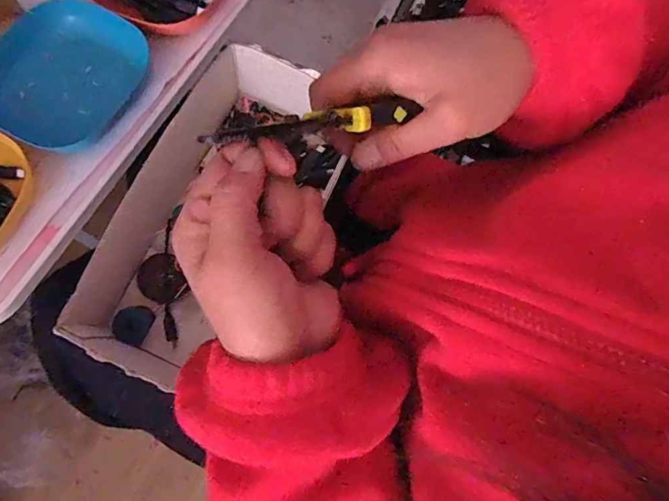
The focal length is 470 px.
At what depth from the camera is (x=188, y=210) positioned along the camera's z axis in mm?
222

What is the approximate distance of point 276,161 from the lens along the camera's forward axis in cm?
21.4

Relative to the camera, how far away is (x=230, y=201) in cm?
20.2

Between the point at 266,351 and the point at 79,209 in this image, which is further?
the point at 79,209

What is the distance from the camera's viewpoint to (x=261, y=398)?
0.204 meters

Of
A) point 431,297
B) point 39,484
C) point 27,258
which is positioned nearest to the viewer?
point 431,297

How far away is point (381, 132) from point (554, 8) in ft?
0.330

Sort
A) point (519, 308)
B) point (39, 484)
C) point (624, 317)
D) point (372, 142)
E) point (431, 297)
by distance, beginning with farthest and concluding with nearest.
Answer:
point (39, 484), point (372, 142), point (431, 297), point (519, 308), point (624, 317)

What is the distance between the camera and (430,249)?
0.250m

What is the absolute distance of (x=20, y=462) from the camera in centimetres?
76.0

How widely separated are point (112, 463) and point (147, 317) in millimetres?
610

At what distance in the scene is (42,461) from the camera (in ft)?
2.574

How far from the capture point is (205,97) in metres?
0.439

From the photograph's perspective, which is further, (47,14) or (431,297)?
(47,14)

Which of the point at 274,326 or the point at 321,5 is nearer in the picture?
the point at 274,326

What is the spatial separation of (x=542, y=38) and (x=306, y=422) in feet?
0.704

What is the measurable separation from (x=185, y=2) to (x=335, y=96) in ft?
0.819

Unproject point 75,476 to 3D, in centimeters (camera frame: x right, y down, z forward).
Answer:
(-45.1, 39.4, 80.7)

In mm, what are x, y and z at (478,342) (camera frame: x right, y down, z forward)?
(63, 40, 211)

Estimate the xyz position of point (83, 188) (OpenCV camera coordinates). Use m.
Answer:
(-0.217, -0.054, 0.397)

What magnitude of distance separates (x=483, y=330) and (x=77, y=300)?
0.323 meters

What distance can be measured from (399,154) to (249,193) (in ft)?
0.307

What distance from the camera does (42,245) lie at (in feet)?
1.256
